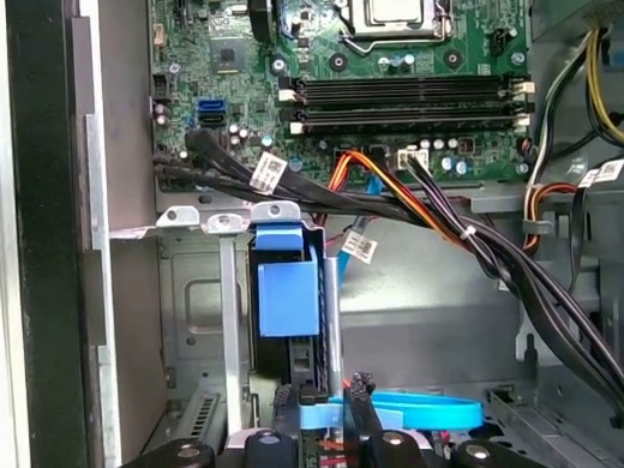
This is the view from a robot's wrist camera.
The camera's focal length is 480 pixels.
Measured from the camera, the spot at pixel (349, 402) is 15 centimeters away.
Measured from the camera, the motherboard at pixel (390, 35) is 30 centimeters away.
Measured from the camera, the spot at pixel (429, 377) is 33 centimeters away.
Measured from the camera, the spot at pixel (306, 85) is 30 centimeters away.
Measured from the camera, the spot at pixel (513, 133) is 31 centimeters away.
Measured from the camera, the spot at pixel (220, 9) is 30 centimeters away.
